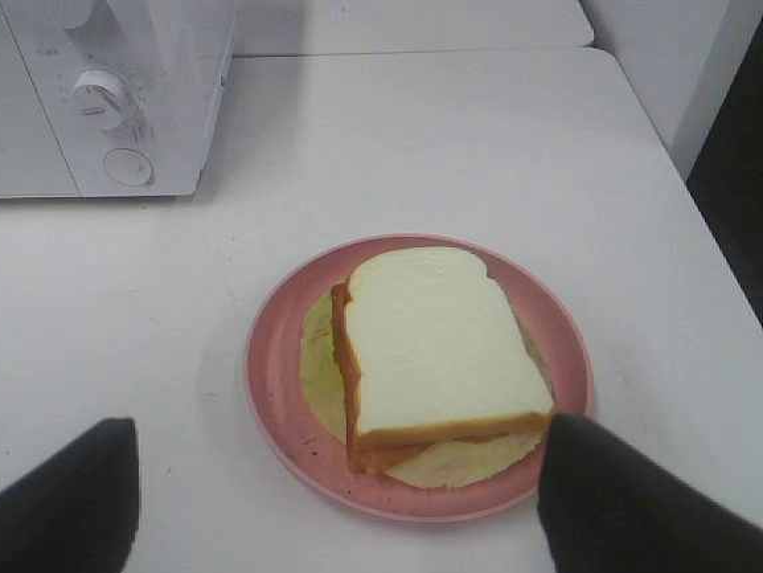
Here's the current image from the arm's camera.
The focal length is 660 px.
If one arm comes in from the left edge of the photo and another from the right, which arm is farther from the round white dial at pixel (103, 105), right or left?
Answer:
Right.
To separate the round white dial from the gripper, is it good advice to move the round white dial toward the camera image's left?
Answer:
Yes.
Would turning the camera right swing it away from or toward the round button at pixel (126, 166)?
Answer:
Away from.
